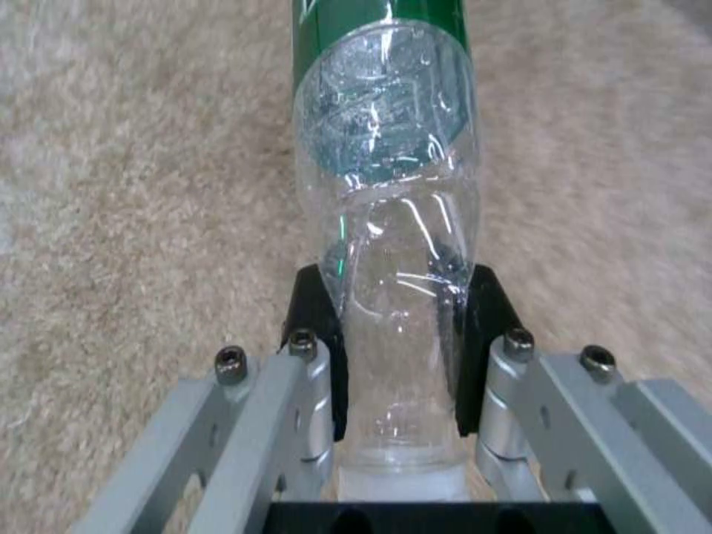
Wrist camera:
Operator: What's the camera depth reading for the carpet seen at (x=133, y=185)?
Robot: 0.173m
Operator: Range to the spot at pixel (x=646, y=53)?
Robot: 0.279m
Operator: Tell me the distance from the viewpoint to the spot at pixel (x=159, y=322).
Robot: 0.154m
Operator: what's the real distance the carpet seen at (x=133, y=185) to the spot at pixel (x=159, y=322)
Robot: 0.056m
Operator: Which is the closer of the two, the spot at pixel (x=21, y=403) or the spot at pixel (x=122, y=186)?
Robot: the spot at pixel (x=21, y=403)
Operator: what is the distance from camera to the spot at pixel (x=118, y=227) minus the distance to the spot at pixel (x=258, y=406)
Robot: 0.095m
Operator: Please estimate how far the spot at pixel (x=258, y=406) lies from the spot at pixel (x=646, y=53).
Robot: 0.353m
